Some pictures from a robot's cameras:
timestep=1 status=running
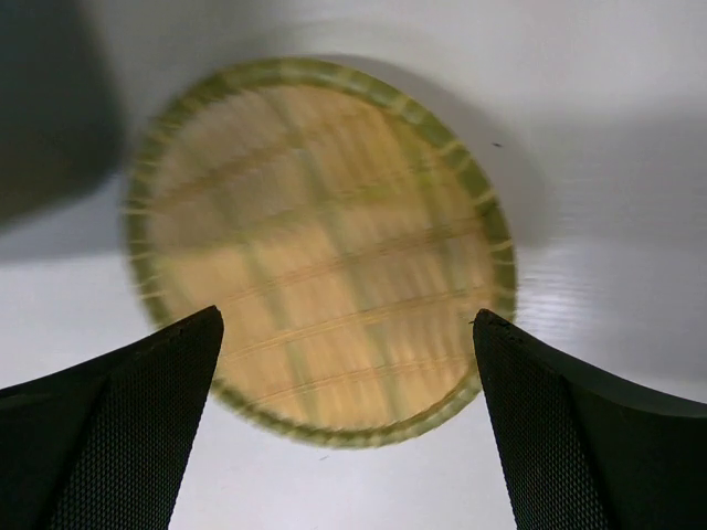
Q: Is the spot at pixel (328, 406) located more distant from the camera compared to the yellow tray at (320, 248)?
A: yes
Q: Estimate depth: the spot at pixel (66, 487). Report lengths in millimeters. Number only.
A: 73
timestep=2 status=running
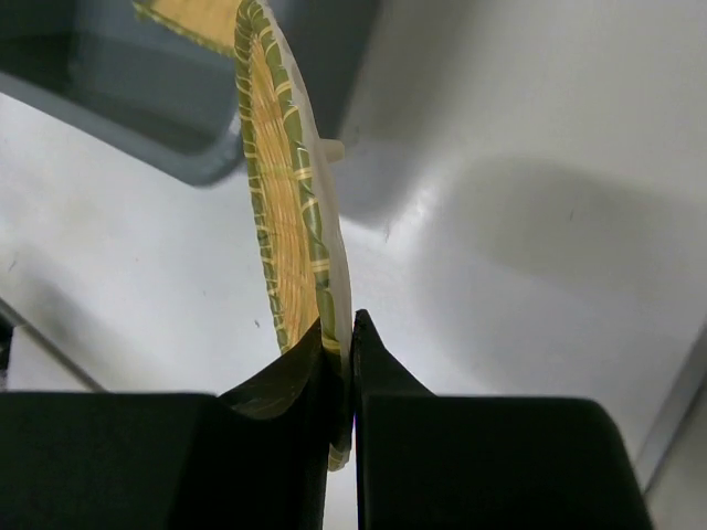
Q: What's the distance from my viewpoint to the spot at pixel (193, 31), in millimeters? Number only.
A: 465
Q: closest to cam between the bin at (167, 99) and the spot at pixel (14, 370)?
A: bin at (167, 99)
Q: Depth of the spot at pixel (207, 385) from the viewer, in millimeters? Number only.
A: 489
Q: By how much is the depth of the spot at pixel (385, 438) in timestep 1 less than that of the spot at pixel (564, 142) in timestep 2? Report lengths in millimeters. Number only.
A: 93
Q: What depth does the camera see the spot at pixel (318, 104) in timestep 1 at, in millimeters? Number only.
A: 174
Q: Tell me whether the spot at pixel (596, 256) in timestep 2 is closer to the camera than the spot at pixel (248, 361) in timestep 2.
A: yes
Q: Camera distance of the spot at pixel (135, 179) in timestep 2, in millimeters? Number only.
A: 540
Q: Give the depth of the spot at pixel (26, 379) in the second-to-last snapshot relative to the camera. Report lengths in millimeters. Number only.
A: 317
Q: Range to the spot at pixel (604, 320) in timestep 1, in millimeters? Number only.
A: 184
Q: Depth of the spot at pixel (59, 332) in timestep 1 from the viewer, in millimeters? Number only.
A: 286
